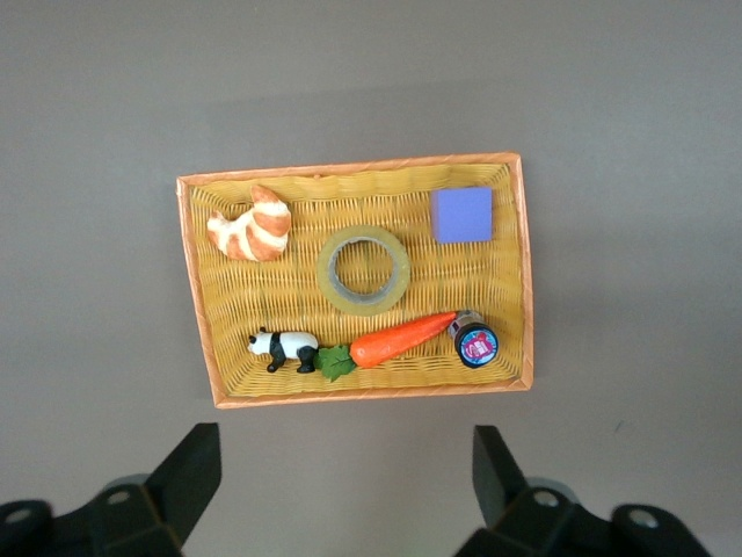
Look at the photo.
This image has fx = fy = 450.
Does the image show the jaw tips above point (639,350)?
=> no
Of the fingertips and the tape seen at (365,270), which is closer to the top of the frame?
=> the tape seen at (365,270)
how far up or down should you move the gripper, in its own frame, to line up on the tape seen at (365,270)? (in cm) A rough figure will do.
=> up 4 cm
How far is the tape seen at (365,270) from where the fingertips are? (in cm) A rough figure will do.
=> 43 cm
